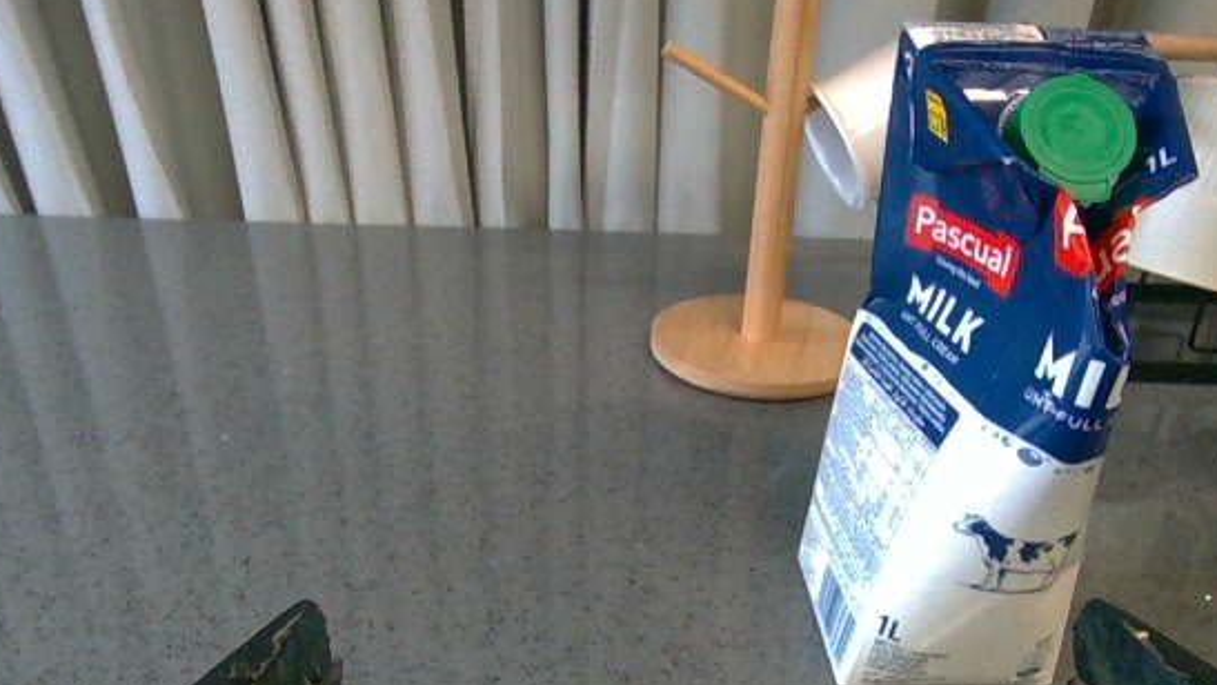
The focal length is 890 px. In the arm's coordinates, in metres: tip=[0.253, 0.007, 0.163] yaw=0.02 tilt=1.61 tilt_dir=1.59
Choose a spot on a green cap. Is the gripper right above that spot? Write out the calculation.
Green cap: pixel (1075, 125)
Going straight down, the gripper lands: below the picture
Gap right in the picture ≈ 0.107 m
Gap up in the picture ≈ 0.148 m
Picture right, in the arm's axes = (cos(yaw), sin(yaw)) = (cos(0.02), sin(0.02)) = (1.000, 0.020)
Picture up, in the arm's axes = (-sin(yaw), cos(yaw)) = (-0.020, 1.000)
Move = gap right × picture right + gap up × picture up = 0.107 × (1.000, 0.020) + 0.148 × (-0.020, 1.000) = (0.104, 0.150) m
Target = tip + move = (0.253, 0.007) + (0.104, 0.150) = (0.357, 0.157) m
Length of the move = √(0.104² + 0.150²) = 0.183 m
Lined up (within 0.02 m)? 0.183 ≥ 0.02, so no
